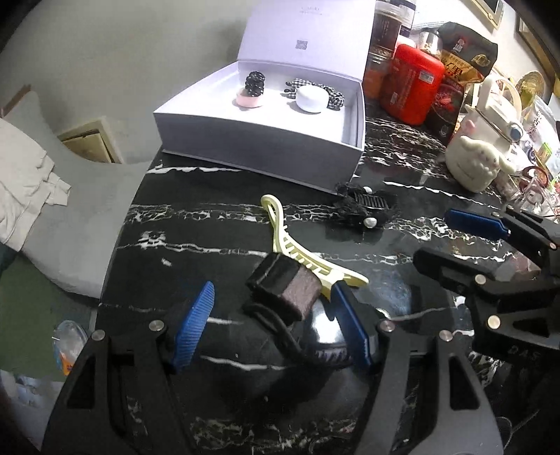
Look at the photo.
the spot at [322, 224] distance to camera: 19.0 cm.
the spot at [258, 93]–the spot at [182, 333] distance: 30.6 cm.
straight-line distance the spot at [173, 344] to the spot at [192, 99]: 29.0 cm.
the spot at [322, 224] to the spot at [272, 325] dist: 9.7 cm.
